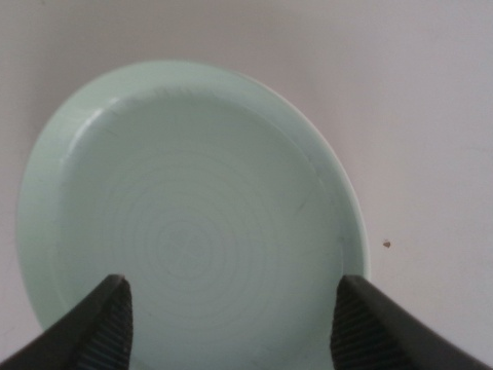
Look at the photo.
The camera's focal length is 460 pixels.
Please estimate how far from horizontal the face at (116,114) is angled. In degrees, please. 20°
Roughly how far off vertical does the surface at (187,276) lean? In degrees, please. 82°
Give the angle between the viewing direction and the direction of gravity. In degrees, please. 15°
